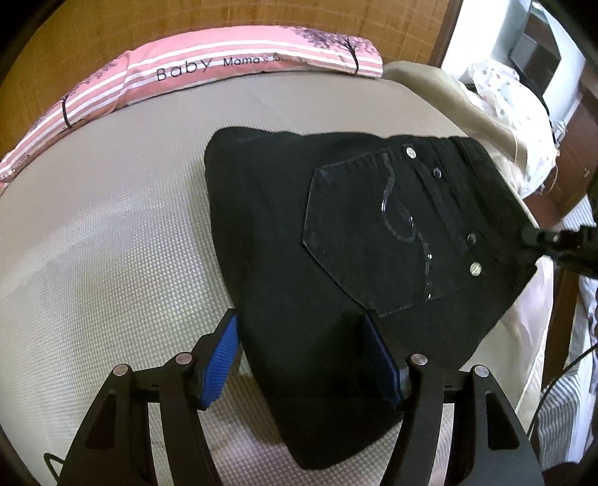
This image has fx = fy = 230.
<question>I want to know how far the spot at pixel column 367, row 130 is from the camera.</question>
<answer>28 centimetres</answer>
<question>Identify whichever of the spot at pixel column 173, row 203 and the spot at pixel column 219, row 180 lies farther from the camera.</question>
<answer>the spot at pixel column 173, row 203</answer>
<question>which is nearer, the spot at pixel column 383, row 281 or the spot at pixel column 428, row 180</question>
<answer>the spot at pixel column 383, row 281</answer>
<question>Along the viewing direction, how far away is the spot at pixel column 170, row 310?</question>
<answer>13 centimetres</answer>
